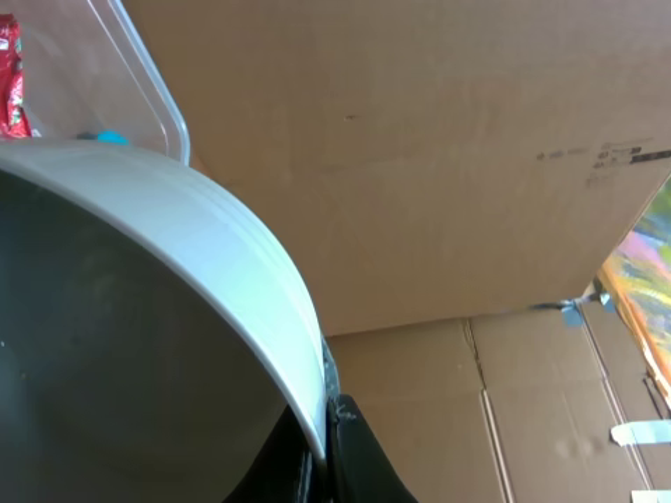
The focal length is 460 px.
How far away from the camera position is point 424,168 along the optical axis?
2.382 ft

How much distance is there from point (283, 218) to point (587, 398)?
87.7cm

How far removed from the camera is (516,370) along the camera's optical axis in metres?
1.18

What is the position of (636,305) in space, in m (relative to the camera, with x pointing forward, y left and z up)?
(1.170, -0.769, -0.138)

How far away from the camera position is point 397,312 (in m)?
1.17

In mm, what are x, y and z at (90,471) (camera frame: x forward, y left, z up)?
(128, 71, -64)

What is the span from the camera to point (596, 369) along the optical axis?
3.723 ft

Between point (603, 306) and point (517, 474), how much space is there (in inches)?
18.91

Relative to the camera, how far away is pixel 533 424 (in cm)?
111.6

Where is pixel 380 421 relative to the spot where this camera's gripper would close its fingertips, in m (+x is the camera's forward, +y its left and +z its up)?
(1.109, -0.124, -0.416)

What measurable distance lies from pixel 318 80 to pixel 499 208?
0.43m

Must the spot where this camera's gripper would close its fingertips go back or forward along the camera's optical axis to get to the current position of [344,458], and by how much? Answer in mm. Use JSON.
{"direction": "back", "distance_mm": 30}

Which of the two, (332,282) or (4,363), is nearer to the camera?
(4,363)

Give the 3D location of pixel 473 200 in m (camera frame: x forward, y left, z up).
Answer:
(0.806, -0.242, 0.090)

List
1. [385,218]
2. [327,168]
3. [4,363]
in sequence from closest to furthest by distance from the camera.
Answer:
[4,363]
[327,168]
[385,218]

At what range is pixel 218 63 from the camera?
542mm

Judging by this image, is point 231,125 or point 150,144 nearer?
point 150,144

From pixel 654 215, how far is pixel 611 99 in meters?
0.79

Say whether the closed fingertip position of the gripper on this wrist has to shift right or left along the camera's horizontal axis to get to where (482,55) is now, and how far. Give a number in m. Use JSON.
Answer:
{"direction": "right", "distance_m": 0.185}

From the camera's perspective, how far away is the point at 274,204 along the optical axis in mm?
771

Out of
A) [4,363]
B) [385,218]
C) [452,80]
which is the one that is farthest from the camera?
[385,218]

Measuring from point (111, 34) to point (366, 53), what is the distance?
345 mm

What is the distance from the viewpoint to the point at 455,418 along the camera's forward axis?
1163mm

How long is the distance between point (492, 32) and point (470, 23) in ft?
0.11

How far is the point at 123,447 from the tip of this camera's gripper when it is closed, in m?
0.08

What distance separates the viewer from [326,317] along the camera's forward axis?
1.16 m

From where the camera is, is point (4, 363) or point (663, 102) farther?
point (663, 102)
